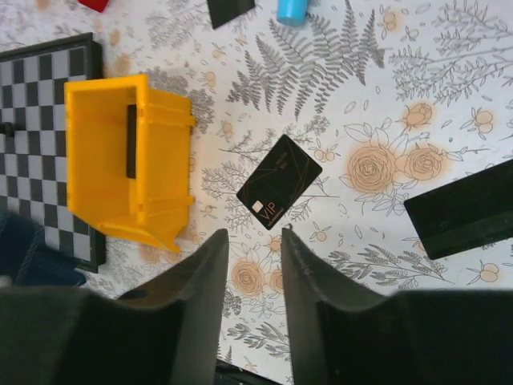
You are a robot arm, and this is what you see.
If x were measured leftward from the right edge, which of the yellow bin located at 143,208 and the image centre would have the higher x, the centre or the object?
the object
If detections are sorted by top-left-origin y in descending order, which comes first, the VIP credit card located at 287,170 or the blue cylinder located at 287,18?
the VIP credit card
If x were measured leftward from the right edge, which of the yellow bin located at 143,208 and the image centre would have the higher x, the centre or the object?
the object
